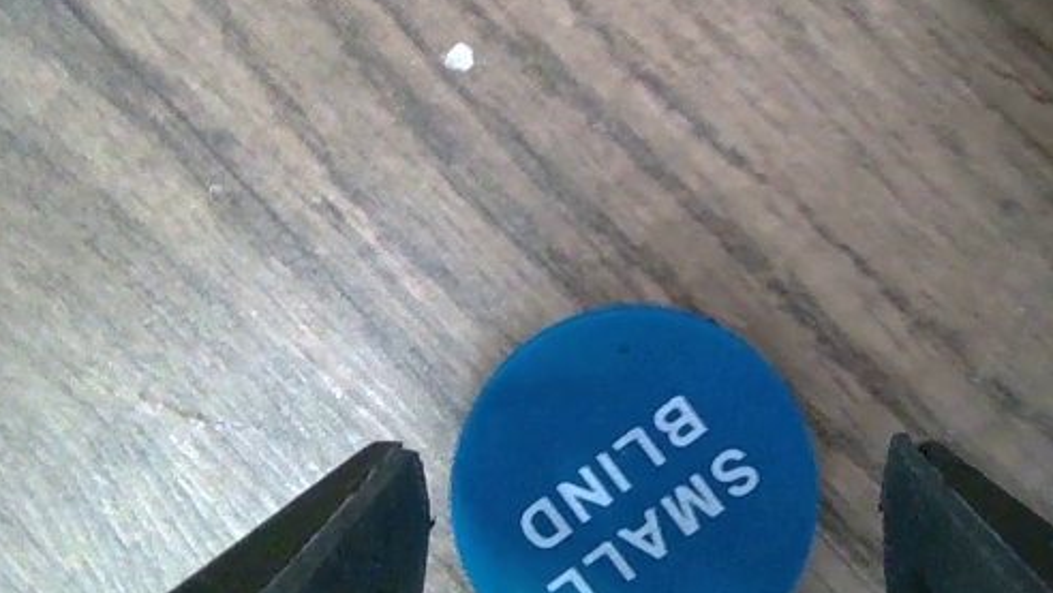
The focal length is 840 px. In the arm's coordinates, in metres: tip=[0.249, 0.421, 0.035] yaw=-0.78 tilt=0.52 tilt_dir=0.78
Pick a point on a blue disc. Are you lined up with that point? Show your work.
Blue disc: at (636, 478)
Spot straight below the gripper: (653, 478)
Error right in the image ~ -0.001 m
Error up in the image ~ 0.000 m
Image right, in the arm's axes = (cos(yaw), sin(yaw)) = (cos(-0.78), sin(-0.78)) = (0.711, -0.703)
Image up, in the arm's axes = (-sin(yaw), cos(yaw)) = (0.703, 0.711)
Move = error right * image right + error up * image up = -0.001 * (0.711, -0.703) + 0.000 * (0.703, 0.711) = (-0.001, 0.001) m
New position = tip + move = (0.249, 0.421) + (-0.001, 0.001) = (0.248, 0.422) m
Distance to move = sqrt((-0.001)**2 + 0.001**2) = 0.001 m
Lined up (within 0.02 m)? 0.001 < 0.02, so yes
